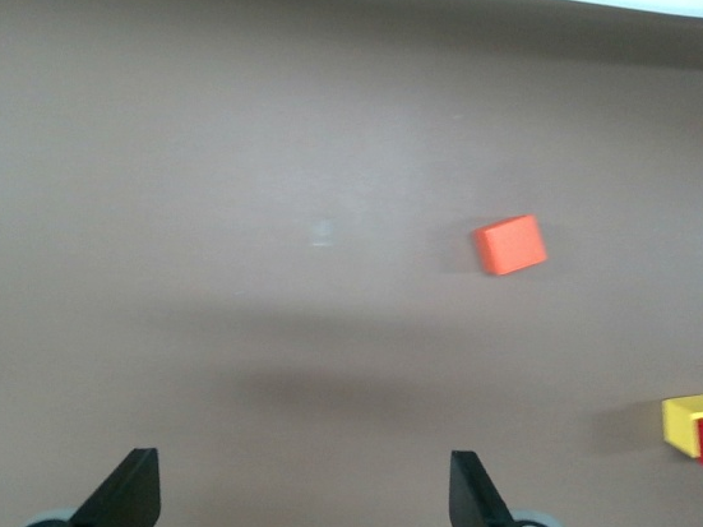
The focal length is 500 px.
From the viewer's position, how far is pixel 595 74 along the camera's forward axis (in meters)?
0.548

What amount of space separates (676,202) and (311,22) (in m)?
0.447

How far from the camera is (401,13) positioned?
53.7 centimetres

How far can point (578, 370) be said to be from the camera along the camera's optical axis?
562 mm

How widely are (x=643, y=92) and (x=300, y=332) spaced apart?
0.460 metres

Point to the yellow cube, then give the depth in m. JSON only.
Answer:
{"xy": [688, 421], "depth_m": 0.529}

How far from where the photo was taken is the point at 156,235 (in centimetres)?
53.8

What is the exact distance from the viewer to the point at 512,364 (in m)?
0.559

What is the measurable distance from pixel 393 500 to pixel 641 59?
562mm

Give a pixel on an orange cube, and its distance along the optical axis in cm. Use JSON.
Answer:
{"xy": [512, 245], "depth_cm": 50.4}

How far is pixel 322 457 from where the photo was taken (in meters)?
0.555

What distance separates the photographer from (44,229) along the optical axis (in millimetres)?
533

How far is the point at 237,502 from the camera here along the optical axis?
554 millimetres

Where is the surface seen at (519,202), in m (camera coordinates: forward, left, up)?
(0.551, -0.185, 0.067)

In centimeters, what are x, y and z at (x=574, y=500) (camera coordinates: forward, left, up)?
(56.8, -25.8, -27.4)

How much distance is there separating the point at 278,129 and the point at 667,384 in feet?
1.718
